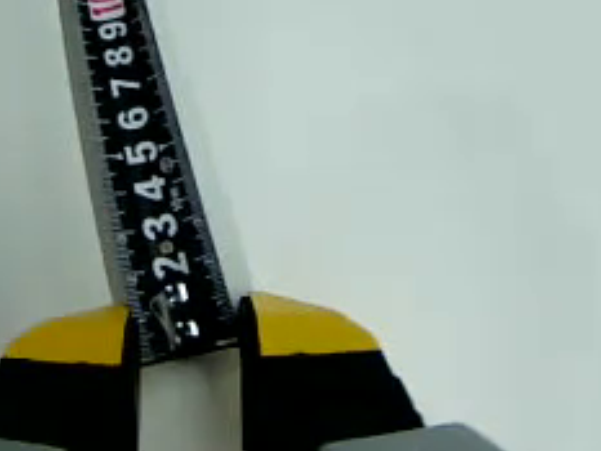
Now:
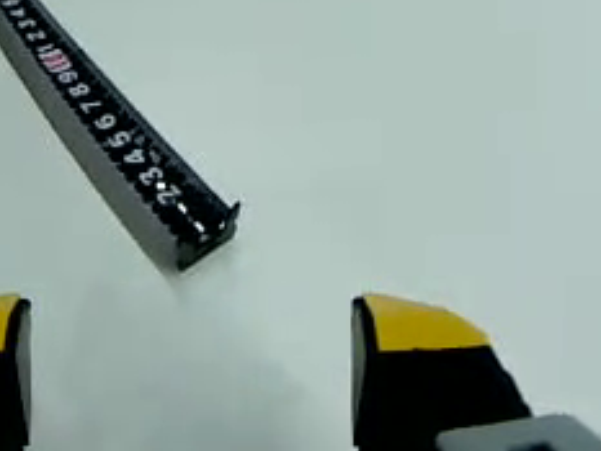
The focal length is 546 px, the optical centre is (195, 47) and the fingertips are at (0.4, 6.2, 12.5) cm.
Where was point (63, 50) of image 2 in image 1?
out of view
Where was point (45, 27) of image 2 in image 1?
out of view
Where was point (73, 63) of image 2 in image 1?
[127, 10]
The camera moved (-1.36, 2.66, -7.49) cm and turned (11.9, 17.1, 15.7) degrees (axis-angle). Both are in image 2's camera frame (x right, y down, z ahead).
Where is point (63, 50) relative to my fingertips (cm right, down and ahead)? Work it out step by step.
Same point in image 1: out of view, so can't triangulate
Estimated depth ≈ 22.9 cm
Right of the camera ≈ -5.7 cm
Down from the camera ≈ 0.1 cm
Offset = (right, down, depth) − fingertips = (-5.7, 0.1, 22.9) − (0.4, 6.2, 12.5) = (-6.1, -6.1, 10.4) cm
Would closing now pinch that exact spot? no
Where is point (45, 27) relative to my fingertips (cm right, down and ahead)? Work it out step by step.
Same point in image 1: out of view, so can't triangulate
Estimated depth ≈ 23.9 cm
Right of the camera = (x − centre x) × depth / focal length = (45 − 195) × 23.9 / 546 = -6.6 cm
Down from the camera = (y − centre y) × depth / focal length = (27 − 47) × 23.9 / 546 = -0.9 cm
Offset = (right, down, depth) − fingertips = (-6.6, -0.9, 23.9) − (0.4, 6.2, 12.5) = (-7.0, -7.1, 11.4) cm
Would closing now pinch that exact spot? no
